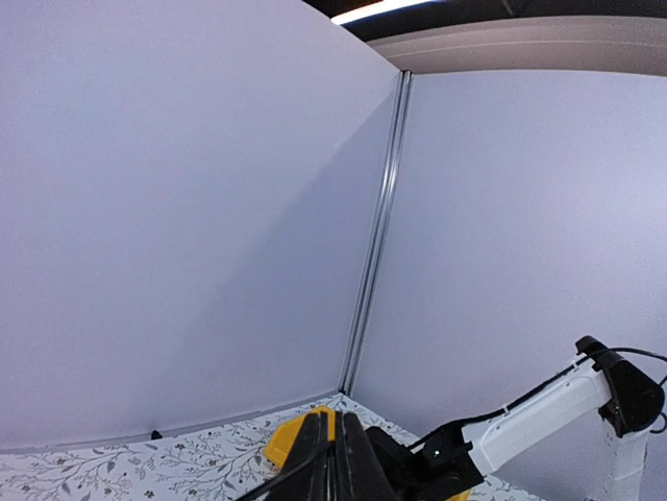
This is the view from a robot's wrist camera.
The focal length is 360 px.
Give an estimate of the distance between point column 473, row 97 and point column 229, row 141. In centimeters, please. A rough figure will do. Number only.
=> 60
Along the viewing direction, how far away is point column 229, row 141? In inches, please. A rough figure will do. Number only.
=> 25
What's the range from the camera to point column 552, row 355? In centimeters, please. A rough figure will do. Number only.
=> 63
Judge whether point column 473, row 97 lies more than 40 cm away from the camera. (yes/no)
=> yes
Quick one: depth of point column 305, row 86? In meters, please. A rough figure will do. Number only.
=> 0.71
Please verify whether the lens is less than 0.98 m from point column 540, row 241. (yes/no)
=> yes
